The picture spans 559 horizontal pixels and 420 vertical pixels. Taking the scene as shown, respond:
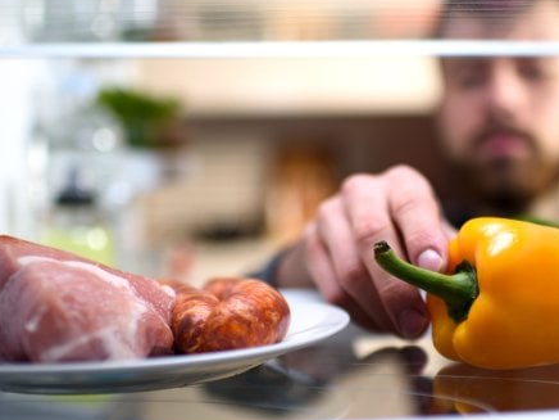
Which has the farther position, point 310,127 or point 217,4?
point 310,127

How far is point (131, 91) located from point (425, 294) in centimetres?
153

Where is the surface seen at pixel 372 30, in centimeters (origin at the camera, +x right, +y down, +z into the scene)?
(9, -17, 85)

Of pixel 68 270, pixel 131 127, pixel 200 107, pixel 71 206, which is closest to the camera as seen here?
pixel 68 270

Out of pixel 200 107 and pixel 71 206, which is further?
pixel 200 107

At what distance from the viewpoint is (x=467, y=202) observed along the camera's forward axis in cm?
201

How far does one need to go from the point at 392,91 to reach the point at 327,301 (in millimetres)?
2096

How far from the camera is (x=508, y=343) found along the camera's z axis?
2.09ft

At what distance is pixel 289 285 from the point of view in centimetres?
114

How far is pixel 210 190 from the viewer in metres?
3.45

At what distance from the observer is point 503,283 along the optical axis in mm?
638

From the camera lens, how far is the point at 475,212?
175 cm

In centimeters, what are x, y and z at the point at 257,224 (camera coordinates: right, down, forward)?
(-9, 5, 336)

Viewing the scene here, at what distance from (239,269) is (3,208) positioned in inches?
60.0

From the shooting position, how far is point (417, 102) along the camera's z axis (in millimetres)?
2861

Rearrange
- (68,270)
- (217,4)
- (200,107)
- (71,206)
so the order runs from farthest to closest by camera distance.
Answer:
1. (200,107)
2. (71,206)
3. (217,4)
4. (68,270)

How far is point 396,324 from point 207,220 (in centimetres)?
272

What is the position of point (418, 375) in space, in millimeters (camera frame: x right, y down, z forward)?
(102, 122, 630)

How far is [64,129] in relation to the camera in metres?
1.77

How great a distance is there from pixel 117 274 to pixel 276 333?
0.12 metres

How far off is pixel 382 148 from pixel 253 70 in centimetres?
62

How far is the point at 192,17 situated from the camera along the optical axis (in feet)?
2.56

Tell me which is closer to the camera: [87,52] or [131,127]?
[87,52]
